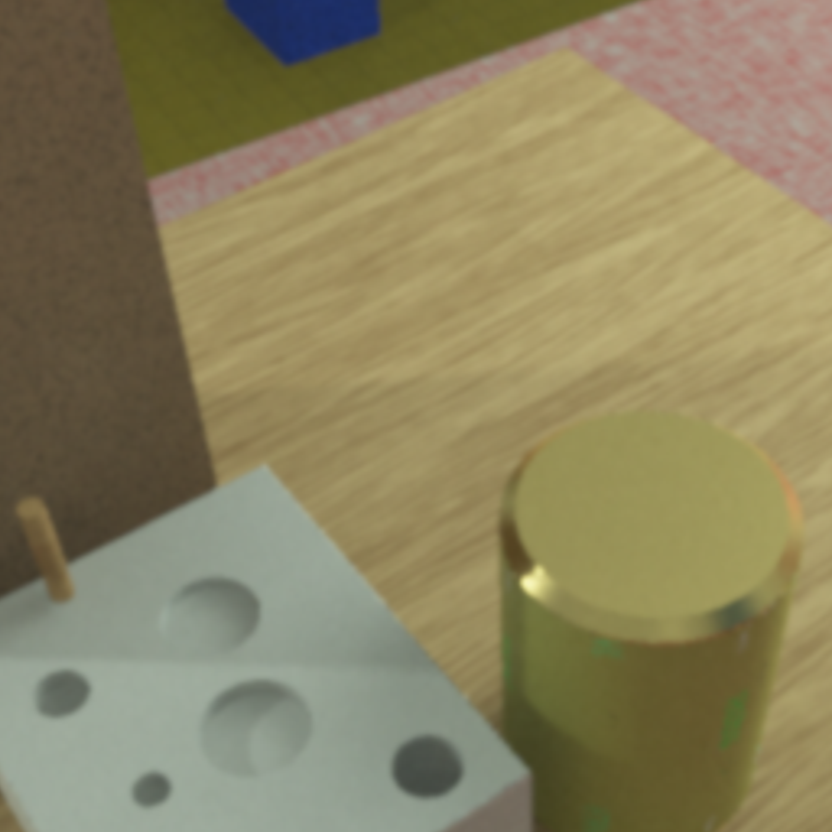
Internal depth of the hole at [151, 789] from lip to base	5 millimetres
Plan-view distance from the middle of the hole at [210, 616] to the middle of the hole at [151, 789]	52 millimetres
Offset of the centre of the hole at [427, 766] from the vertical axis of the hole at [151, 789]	66 millimetres
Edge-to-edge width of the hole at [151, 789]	9 millimetres
